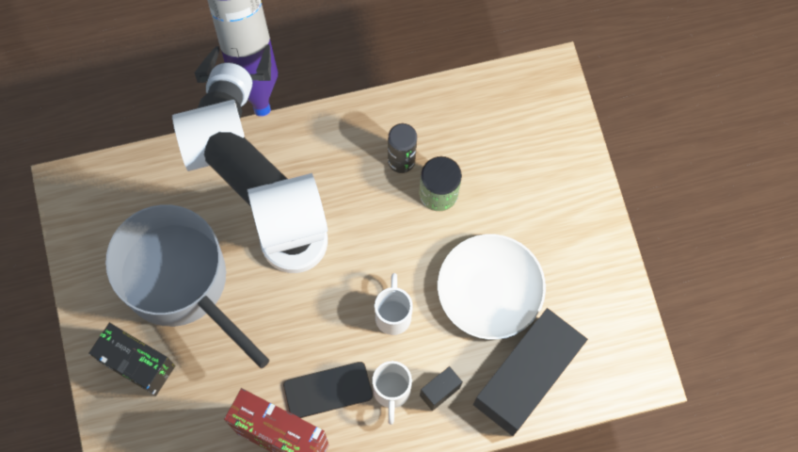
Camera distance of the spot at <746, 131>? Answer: 3.06 m
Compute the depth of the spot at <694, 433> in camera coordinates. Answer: 2.85 m
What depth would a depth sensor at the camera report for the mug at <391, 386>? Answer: 2.26 m
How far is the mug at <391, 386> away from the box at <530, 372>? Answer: 0.26 m
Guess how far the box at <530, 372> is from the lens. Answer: 2.18 m
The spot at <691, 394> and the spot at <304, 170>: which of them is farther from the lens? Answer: the spot at <691, 394>
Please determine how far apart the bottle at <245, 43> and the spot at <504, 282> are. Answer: 0.64 m
